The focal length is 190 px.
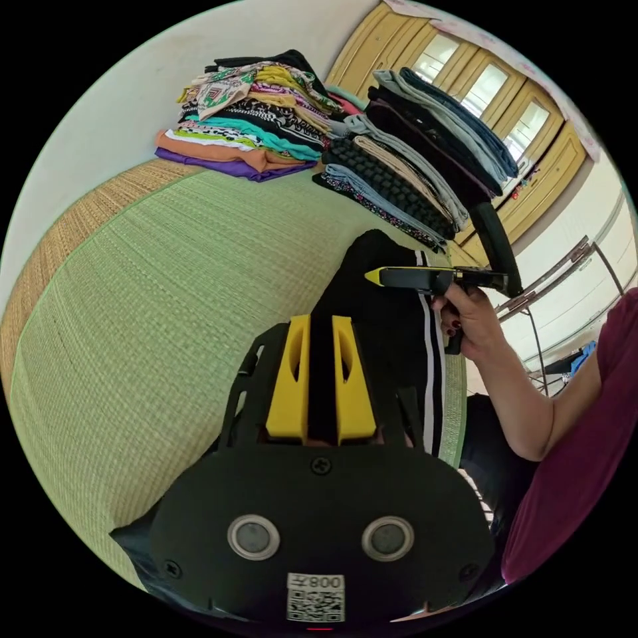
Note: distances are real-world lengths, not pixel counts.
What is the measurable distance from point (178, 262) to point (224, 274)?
81 millimetres

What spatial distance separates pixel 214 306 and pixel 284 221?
23.8cm

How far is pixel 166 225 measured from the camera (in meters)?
0.245

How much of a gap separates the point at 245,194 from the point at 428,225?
20.79 inches

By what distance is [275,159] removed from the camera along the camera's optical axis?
1.286 feet

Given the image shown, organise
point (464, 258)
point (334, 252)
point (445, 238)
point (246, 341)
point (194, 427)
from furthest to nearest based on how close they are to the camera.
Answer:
1. point (464, 258)
2. point (445, 238)
3. point (334, 252)
4. point (246, 341)
5. point (194, 427)

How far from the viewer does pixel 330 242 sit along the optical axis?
1.208ft

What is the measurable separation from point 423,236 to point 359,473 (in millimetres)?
655

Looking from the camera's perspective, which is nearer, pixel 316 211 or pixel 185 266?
pixel 185 266

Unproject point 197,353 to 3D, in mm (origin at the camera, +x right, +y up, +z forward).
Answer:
(-145, -32, 189)

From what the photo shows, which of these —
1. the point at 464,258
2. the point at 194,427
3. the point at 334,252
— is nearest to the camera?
the point at 194,427

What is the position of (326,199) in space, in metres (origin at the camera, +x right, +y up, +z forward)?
(0.013, 0.361, 0.467)

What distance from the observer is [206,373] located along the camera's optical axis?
0.184 meters

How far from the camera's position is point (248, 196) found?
0.358m

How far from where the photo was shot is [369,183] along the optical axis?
0.445m

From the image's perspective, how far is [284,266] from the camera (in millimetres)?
293

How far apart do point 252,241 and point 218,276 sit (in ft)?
0.315

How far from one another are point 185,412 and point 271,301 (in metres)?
0.178

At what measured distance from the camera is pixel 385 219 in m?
0.524

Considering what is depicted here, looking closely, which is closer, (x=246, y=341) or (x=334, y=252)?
(x=246, y=341)

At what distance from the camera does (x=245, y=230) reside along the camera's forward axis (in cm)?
30.2

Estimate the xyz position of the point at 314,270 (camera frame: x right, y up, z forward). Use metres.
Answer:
(-0.014, 0.094, 0.311)

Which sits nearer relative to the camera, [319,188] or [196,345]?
[196,345]
